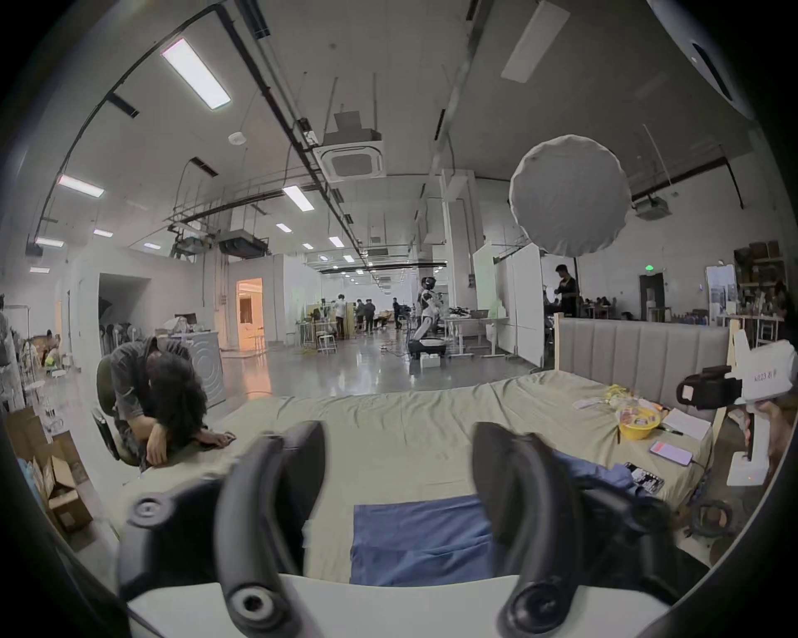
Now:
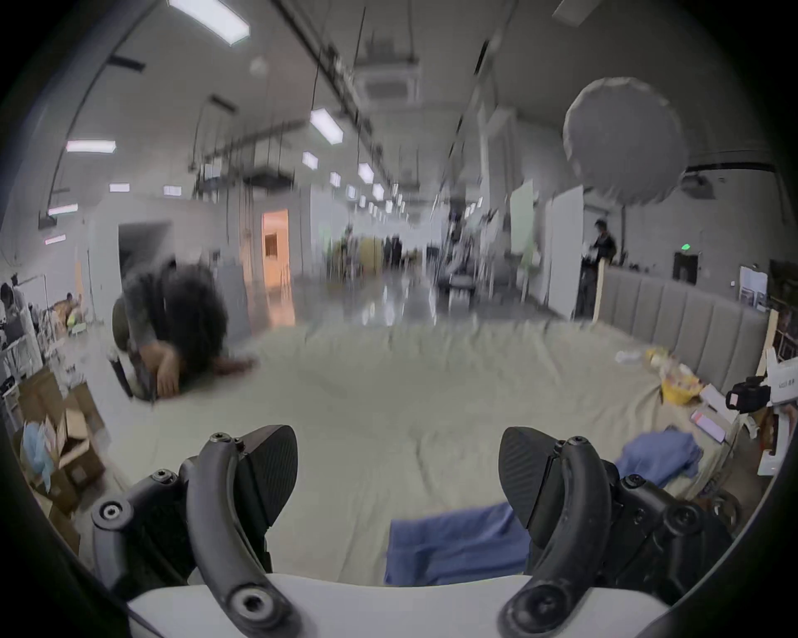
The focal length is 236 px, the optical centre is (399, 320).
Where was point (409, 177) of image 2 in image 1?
[378, 242]
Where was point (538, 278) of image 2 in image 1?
[505, 331]
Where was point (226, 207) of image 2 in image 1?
[202, 270]
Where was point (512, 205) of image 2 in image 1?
[475, 263]
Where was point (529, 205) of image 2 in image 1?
[490, 262]
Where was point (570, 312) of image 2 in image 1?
[539, 358]
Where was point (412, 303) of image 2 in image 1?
[386, 366]
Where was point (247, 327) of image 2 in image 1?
[224, 395]
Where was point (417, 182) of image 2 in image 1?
[386, 246]
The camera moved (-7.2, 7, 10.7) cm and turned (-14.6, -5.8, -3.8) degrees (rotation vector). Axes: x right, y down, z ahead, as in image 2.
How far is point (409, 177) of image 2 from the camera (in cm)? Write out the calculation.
Same point in image 1: (378, 242)
Lens distortion: too large to triangulate
Estimated depth: about 671.9 cm
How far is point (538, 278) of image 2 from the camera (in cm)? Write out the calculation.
Same point in image 1: (505, 331)
Lens distortion: too large to triangulate
Estimated depth: about 377.3 cm
